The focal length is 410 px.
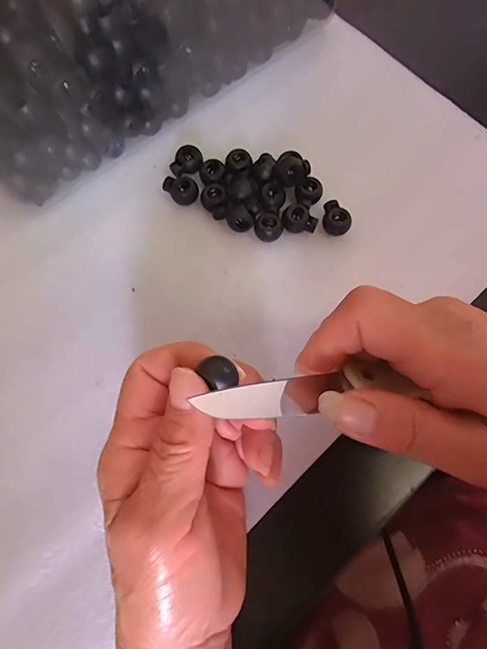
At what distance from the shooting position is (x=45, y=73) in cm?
21.2

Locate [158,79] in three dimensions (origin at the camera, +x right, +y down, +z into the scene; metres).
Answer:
(-0.055, -0.159, 0.267)

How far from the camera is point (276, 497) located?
0.231m

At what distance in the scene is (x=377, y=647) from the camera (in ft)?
0.974

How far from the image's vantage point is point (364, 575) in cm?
33.5

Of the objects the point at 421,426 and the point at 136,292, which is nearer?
the point at 421,426

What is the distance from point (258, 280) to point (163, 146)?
13.0cm

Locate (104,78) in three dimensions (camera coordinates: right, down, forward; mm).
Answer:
(-81, -143, 238)

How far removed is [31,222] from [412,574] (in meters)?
0.386

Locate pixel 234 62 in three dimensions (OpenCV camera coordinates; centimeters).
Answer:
(-0.6, -19.5, 30.5)

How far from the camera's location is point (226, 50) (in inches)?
11.28

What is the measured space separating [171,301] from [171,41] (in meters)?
0.158

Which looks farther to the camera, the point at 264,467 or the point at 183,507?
the point at 264,467

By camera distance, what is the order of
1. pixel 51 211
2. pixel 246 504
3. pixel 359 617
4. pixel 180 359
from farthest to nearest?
pixel 359 617, pixel 51 211, pixel 246 504, pixel 180 359

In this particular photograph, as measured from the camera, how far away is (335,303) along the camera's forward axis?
27.0cm

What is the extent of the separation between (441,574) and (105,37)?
0.426 meters

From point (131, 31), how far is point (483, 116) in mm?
462

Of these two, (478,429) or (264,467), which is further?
(264,467)

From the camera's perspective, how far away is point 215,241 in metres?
0.278

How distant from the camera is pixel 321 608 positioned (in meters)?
0.344

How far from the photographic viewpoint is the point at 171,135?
308 mm

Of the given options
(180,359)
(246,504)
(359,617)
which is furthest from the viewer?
(359,617)

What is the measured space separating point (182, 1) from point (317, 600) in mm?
444
